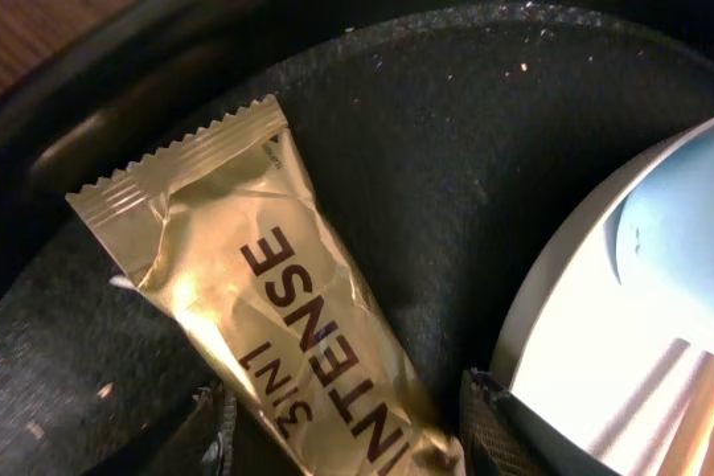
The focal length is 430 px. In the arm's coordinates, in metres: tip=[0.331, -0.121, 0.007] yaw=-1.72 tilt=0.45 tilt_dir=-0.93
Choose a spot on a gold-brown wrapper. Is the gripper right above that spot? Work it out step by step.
Gold-brown wrapper: pixel (205, 220)
Going straight down, the gripper lands at: (346, 390)
Offset right in the image ≈ -0.029 m
Offset up in the image ≈ 0.038 m
Image right, in the arm's axes = (cos(yaw), sin(yaw)) = (cos(-1.72), sin(-1.72)) = (-0.149, -0.989)
Image up, in the arm's axes = (-sin(yaw), cos(yaw)) = (0.989, -0.149)
Move = offset right × image right + offset up × image up = -0.029 × (-0.149, -0.989) + 0.038 × (0.989, -0.149) = (0.042, 0.023) m
Goal = tip + move = (0.331, -0.121) + (0.042, 0.023) = (0.373, -0.098) m
Length of the move = √(0.042² + 0.023²) = 0.048 m
Lined up (within 0.02 m)? 0.048 ≥ 0.02, so no
